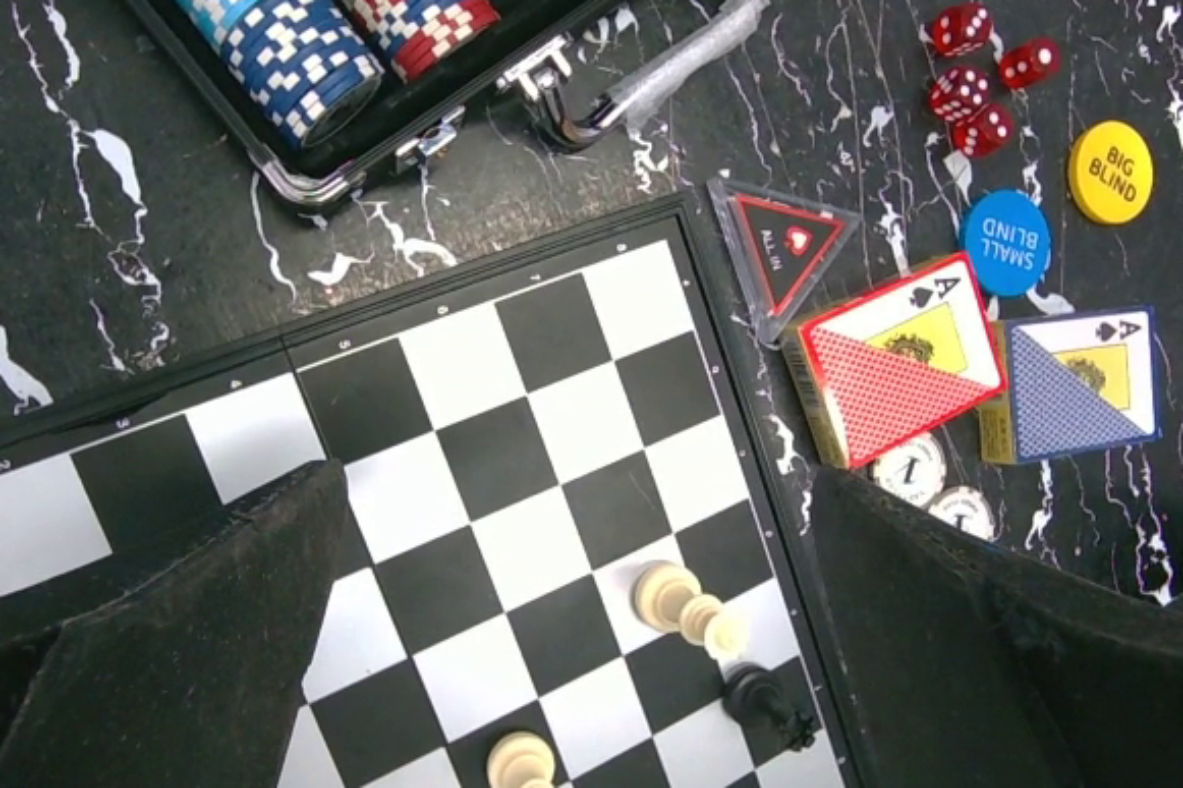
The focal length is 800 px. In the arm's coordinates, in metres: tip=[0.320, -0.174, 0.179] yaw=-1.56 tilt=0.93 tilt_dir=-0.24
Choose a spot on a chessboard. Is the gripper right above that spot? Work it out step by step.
Chessboard: at (501, 442)
Spot straight below the gripper: (457, 445)
Offset right in the image ≈ 0.016 m
Offset up in the image ≈ 0.000 m
Image right, in the arm's axes = (cos(yaw), sin(yaw)) = (cos(-1.56), sin(-1.56)) = (0.011, -1.000)
Image up, in the arm's axes = (-sin(yaw), cos(yaw)) = (1.000, 0.011)
Move = offset right × image right + offset up × image up = 0.016 × (0.011, -1.000) + 0.000 × (1.000, 0.011) = (0.000, -0.016) m
Goal = tip + move = (0.320, -0.174) + (0.000, -0.016) = (0.320, -0.190) m
Length of the move = √(0.000² + (-0.016)²) = 0.016 m
Lined up (within 0.02 m)? 0.016 < 0.02, so yes
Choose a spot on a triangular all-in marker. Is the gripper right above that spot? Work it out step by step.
Triangular all-in marker: at (786, 243)
Spot straight below the gripper: (457, 445)
Offset right in the image ≈ 0.138 m
Offset up in the image ≈ 0.082 m
Image right, in the arm's axes = (cos(yaw), sin(yaw)) = (cos(-1.56), sin(-1.56)) = (0.011, -1.000)
Image up, in the arm's axes = (-sin(yaw), cos(yaw)) = (1.000, 0.011)
Move = offset right × image right + offset up × image up = 0.138 × (0.011, -1.000) + 0.082 × (1.000, 0.011) = (0.084, -0.137) m
Goal = tip + move = (0.320, -0.174) + (0.084, -0.137) = (0.404, -0.311) m
Length of the move = √(0.084² + (-0.137)²) = 0.161 m
Lined up (within 0.02 m)? 0.161 ≥ 0.02, so no
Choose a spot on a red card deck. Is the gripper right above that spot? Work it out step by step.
Red card deck: at (900, 355)
Spot straight below the gripper: (457, 445)
Offset right in the image ≈ 0.187 m
Offset up in the image ≈ 0.036 m
Image right, in the arm's axes = (cos(yaw), sin(yaw)) = (cos(-1.56), sin(-1.56)) = (0.011, -1.000)
Image up, in the arm's axes = (-sin(yaw), cos(yaw)) = (1.000, 0.011)
Move = offset right × image right + offset up × image up = 0.187 × (0.011, -1.000) + 0.036 × (1.000, 0.011) = (0.038, -0.187) m
Goal = tip + move = (0.320, -0.174) + (0.038, -0.187) = (0.358, -0.361) m
Length of the move = √(0.038² + (-0.187)²) = 0.191 m
Lined up (within 0.02 m)? 0.191 ≥ 0.02, so no
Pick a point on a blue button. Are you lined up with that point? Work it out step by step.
Blue button: at (1006, 243)
Spot straight below the gripper: (457, 445)
Offset right in the image ≈ 0.258 m
Offset up in the image ≈ 0.090 m
Image right, in the arm's axes = (cos(yaw), sin(yaw)) = (cos(-1.56), sin(-1.56)) = (0.011, -1.000)
Image up, in the arm's axes = (-sin(yaw), cos(yaw)) = (1.000, 0.011)
Move = offset right × image right + offset up × image up = 0.258 × (0.011, -1.000) + 0.090 × (1.000, 0.011) = (0.093, -0.257) m
Goal = tip + move = (0.320, -0.174) + (0.093, -0.257) = (0.413, -0.431) m
Length of the move = √(0.093² + (-0.257)²) = 0.273 m
Lined up (within 0.02 m)? 0.273 ≥ 0.02, so no
